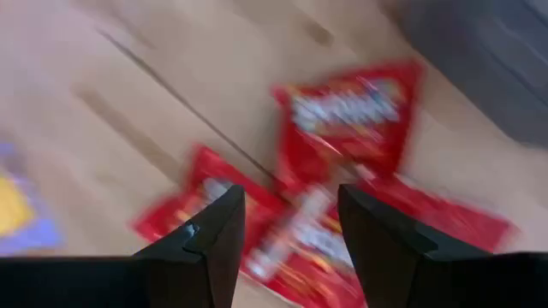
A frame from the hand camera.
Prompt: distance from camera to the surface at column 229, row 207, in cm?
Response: Approximately 8.2 cm.

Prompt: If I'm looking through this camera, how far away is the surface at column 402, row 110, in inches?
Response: The depth is 5.8 in.

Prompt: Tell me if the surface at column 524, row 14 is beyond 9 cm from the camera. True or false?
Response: true

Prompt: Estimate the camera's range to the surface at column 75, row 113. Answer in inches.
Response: It's about 7.3 in away.

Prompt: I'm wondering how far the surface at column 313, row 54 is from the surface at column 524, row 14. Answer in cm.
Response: roughly 10.6 cm

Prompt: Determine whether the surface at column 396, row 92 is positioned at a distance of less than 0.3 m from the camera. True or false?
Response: true

